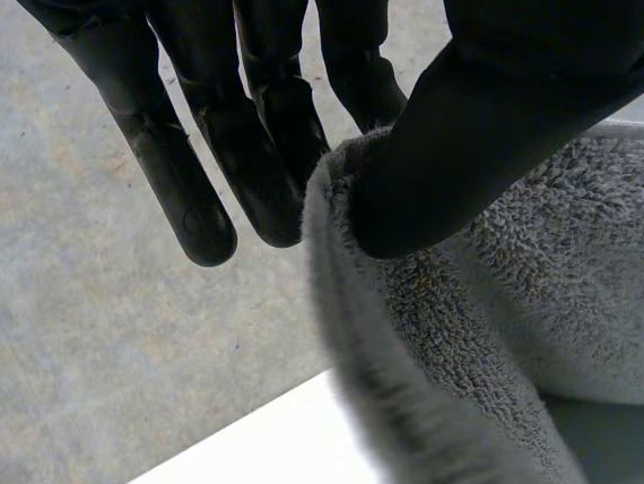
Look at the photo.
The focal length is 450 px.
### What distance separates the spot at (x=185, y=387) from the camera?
about 64.3 centimetres

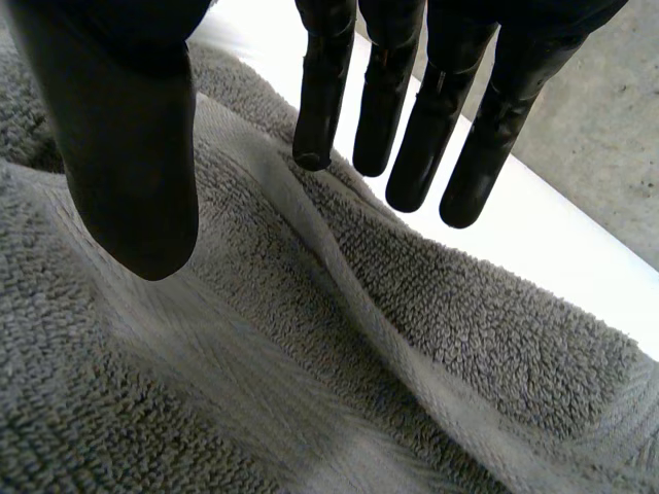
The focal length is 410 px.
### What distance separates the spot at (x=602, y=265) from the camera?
about 48.3 centimetres

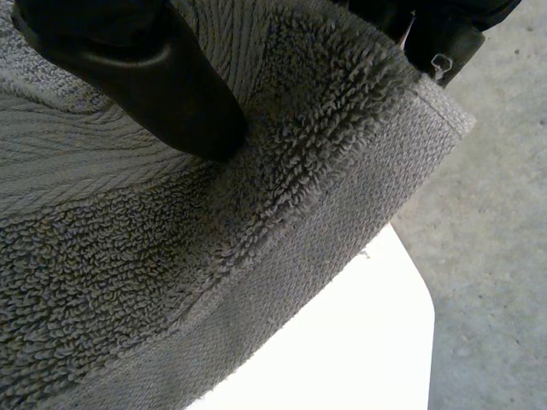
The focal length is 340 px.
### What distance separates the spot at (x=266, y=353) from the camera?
about 21.5 centimetres

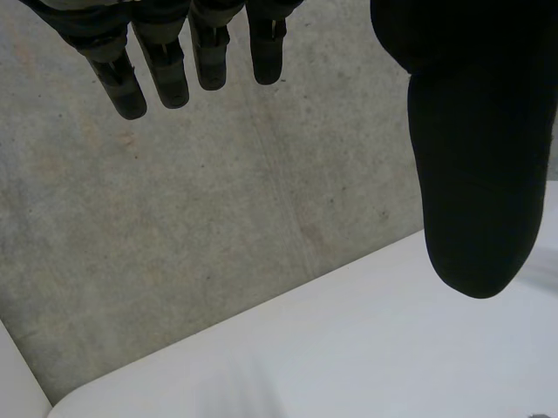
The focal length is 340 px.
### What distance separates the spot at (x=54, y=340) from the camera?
about 64.5 centimetres

